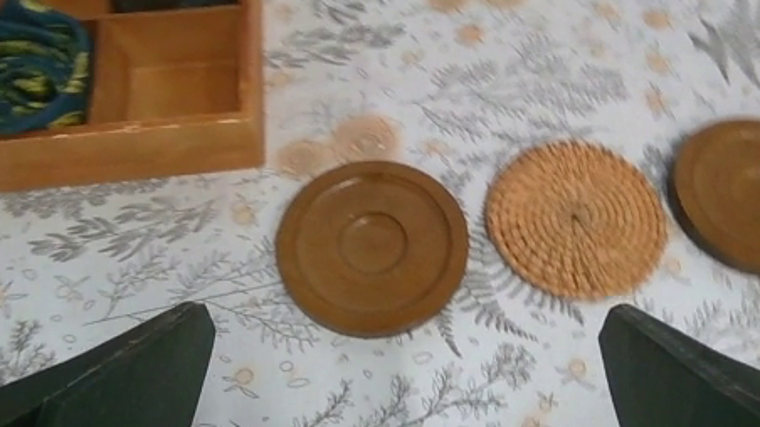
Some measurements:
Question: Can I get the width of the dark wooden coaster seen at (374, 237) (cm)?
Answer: About 10.6 centimetres.

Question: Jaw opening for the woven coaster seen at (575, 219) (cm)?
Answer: My estimate is 10.5 centimetres.

